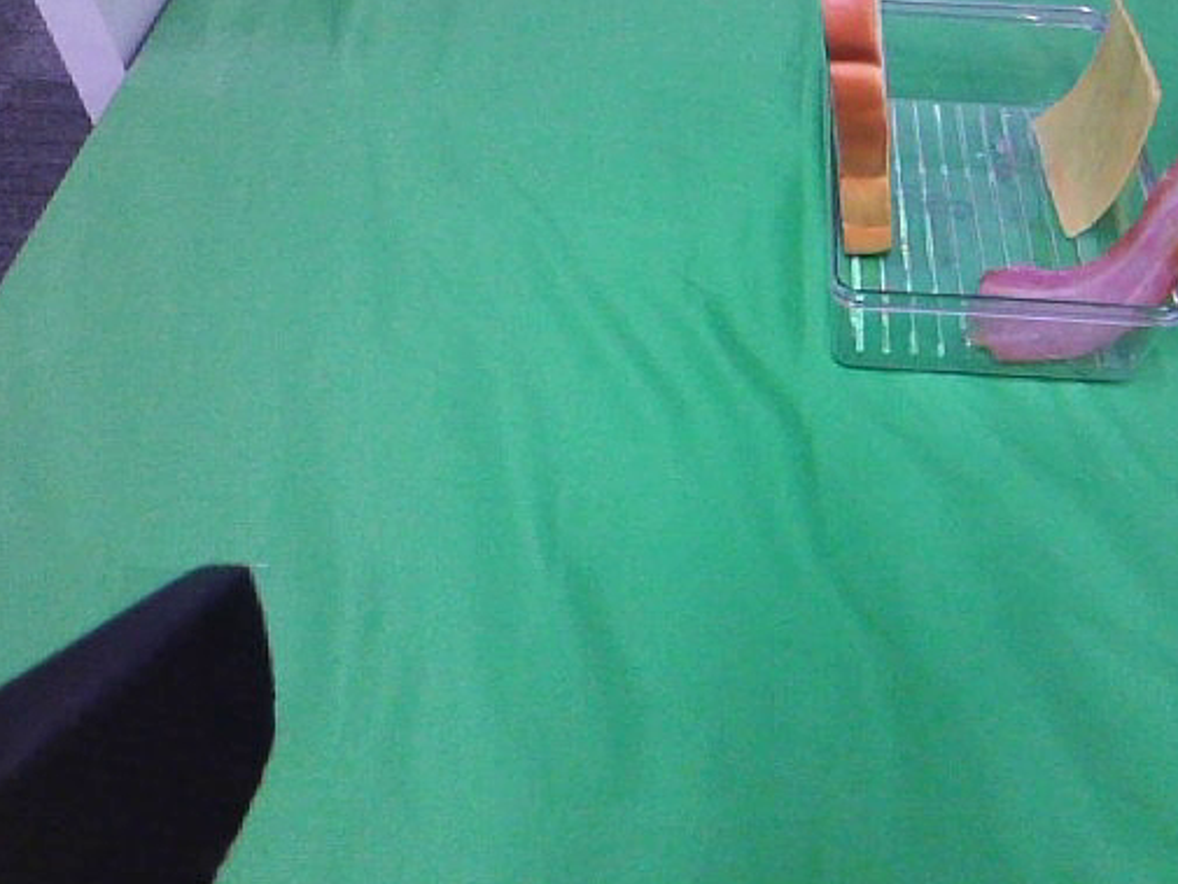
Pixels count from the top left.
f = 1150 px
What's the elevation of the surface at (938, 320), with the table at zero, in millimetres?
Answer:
It's 20 mm up.
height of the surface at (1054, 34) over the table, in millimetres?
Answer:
Its height is 29 mm.
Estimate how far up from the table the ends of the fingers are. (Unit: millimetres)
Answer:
I'd estimate 247 mm.
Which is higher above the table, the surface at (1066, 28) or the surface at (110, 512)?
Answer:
The surface at (1066, 28) is higher.
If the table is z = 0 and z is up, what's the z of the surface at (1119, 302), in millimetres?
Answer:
Its height is 27 mm.
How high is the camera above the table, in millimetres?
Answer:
The camera is at 360 mm.
